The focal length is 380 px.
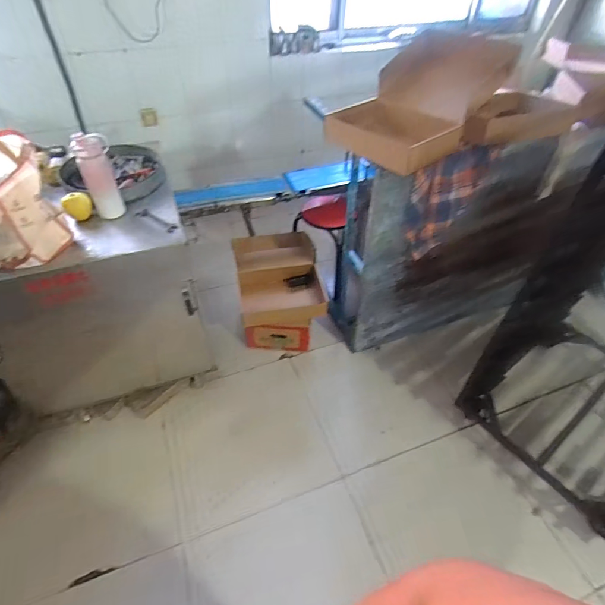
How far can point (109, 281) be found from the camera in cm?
154.4

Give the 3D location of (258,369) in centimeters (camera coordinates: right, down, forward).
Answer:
(-20.7, 31.5, 179.1)

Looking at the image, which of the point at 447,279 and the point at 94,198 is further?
the point at 447,279

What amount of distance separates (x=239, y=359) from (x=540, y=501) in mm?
1322

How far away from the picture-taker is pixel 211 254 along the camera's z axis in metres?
2.560

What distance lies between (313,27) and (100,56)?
4.009ft

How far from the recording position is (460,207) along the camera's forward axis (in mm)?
1406

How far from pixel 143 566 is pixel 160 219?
3.700ft

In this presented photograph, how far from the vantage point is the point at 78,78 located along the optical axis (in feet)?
6.478

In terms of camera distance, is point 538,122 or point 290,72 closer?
point 538,122

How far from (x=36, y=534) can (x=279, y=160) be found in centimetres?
241.7

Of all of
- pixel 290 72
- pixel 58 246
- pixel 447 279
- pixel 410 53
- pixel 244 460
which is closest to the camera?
pixel 58 246

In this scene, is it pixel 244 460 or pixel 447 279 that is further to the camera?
pixel 447 279

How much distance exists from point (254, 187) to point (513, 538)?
5.612ft

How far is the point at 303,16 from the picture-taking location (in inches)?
90.59

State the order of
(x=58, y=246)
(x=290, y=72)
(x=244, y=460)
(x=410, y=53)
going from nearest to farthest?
1. (x=58, y=246)
2. (x=410, y=53)
3. (x=244, y=460)
4. (x=290, y=72)

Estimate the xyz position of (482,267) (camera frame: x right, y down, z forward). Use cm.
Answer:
(80.6, -15.8, 171.7)

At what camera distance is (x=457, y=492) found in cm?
140.0

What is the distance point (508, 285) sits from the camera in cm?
180.5

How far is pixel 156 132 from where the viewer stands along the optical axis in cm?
220.9

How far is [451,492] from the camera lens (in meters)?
1.404

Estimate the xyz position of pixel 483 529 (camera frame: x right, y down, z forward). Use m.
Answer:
(0.624, 0.782, 1.322)

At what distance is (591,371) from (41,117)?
3015mm
